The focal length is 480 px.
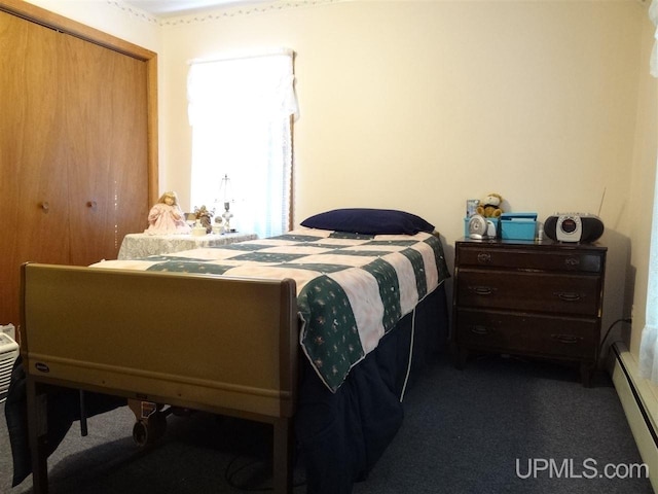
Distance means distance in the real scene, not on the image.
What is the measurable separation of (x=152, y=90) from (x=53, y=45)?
786mm

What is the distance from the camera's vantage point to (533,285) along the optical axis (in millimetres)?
2379

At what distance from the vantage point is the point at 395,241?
8.46ft

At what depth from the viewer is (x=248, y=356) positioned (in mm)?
1183

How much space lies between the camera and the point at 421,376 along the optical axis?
8.16 ft

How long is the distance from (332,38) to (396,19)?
1.41 ft

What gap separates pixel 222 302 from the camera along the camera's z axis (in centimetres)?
119

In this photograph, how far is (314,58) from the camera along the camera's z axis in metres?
3.22

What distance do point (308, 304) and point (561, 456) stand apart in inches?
45.0

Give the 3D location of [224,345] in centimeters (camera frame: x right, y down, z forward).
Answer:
(-26, 25, 120)

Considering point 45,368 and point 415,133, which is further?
point 415,133

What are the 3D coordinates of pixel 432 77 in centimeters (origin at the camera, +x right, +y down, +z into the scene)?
(63, -104, 296)

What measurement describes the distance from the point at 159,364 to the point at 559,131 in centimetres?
246

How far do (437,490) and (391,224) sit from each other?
61.0 inches

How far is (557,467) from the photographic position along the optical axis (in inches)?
63.8

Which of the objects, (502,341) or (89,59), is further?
(89,59)

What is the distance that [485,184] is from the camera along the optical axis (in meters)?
2.88

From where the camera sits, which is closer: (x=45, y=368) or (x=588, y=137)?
(x=45, y=368)

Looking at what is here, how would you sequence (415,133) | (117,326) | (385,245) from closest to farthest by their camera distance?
(117,326)
(385,245)
(415,133)

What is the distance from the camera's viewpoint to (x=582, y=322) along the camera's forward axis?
7.58ft

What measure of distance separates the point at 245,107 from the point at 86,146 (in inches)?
41.5

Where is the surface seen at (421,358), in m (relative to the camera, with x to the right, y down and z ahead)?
(0.44, 0.53, 2.29)

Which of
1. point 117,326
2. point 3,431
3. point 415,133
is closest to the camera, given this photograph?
point 117,326
